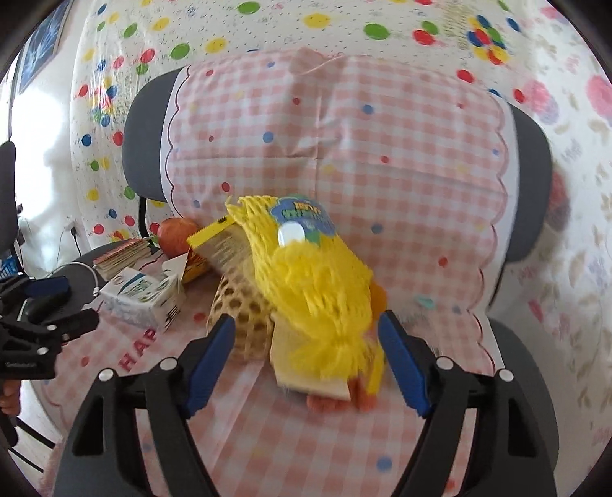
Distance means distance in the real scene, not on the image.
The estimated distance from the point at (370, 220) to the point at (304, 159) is 11.9 cm.
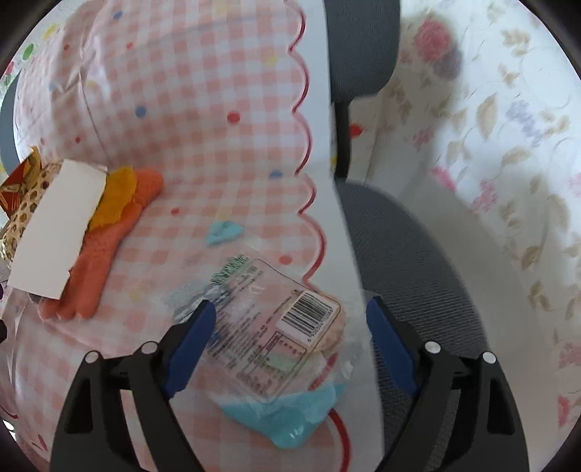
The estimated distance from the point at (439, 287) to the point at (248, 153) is 22.8 cm.
